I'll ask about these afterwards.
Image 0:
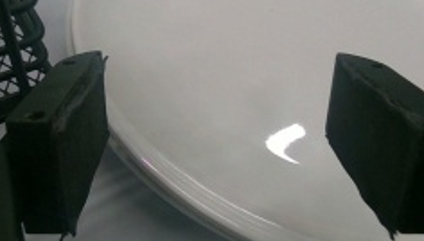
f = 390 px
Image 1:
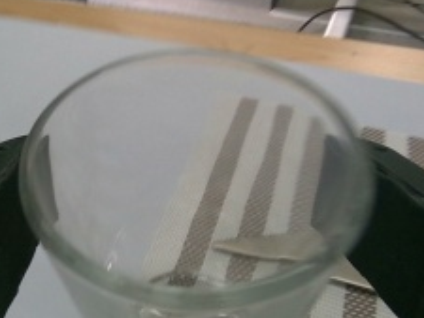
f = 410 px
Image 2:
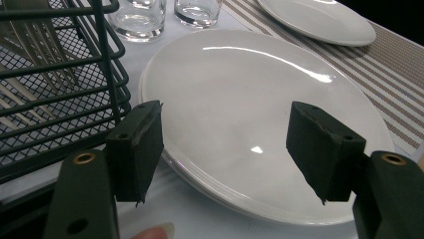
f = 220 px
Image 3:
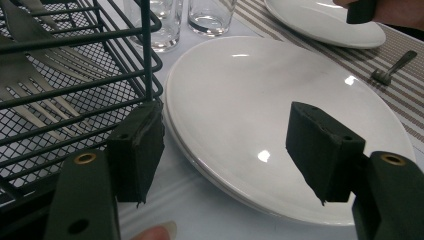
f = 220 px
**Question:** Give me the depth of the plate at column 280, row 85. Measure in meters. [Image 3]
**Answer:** 0.227

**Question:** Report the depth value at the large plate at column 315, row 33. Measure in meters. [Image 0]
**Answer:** 0.192

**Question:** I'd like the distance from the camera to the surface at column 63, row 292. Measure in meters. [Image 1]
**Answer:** 0.168

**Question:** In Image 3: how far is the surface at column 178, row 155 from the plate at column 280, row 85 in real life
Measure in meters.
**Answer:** 0.135

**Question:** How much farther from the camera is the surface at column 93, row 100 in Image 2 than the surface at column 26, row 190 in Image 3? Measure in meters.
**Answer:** 0.048

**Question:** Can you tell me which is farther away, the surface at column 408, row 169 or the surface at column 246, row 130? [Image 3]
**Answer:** surface at column 246, row 130

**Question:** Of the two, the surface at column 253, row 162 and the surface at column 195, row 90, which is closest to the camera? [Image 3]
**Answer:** surface at column 253, row 162

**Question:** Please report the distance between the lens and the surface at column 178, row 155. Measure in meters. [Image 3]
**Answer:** 0.155

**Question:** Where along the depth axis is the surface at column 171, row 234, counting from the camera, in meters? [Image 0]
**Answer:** 0.126

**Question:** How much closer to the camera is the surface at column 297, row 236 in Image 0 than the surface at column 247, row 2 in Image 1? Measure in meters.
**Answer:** 1.589

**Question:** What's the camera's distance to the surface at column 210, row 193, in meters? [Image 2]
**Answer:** 0.113

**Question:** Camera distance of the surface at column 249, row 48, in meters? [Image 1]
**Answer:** 0.331

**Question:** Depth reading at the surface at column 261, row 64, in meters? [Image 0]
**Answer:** 0.173

